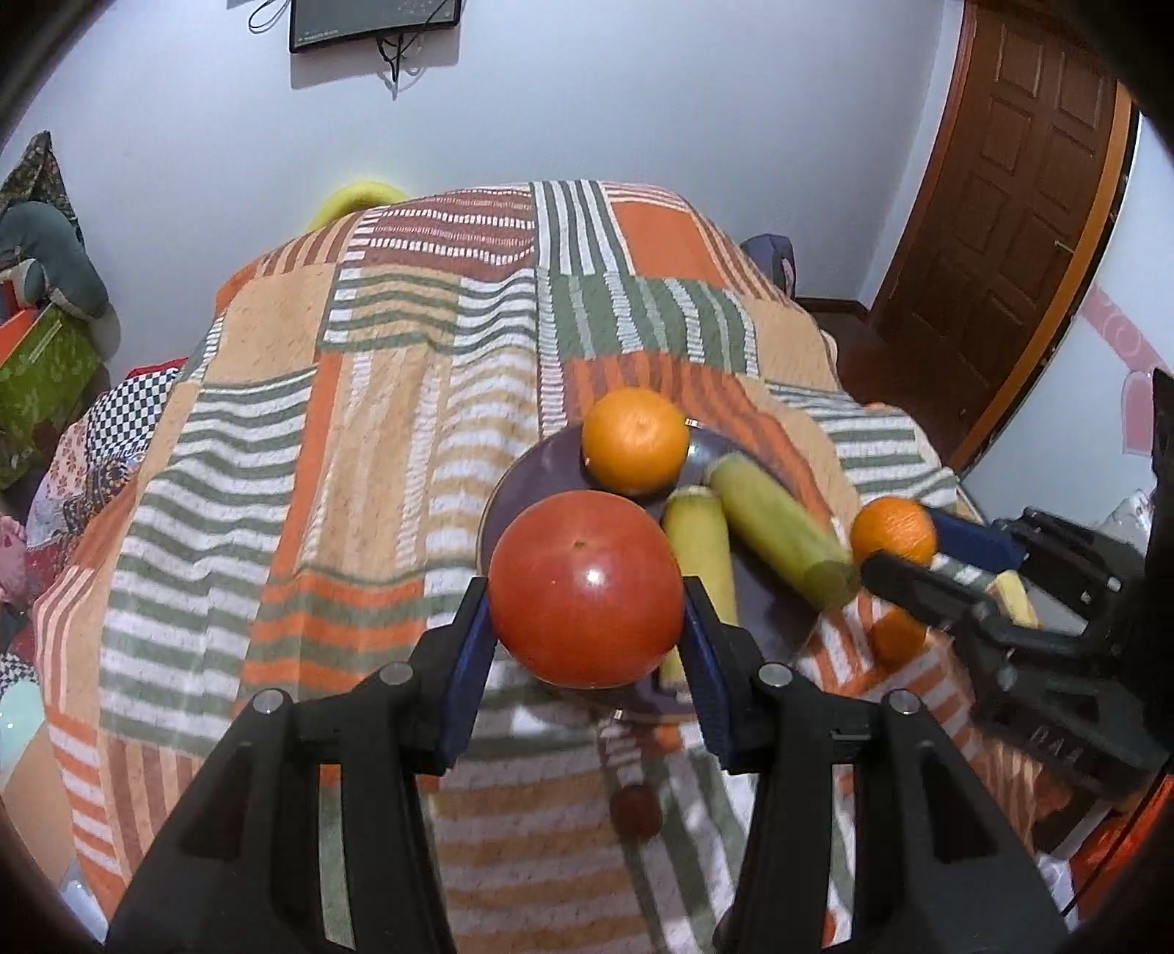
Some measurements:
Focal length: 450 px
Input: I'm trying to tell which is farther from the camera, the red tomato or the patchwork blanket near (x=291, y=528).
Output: the patchwork blanket
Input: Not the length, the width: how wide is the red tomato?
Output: 4.4cm
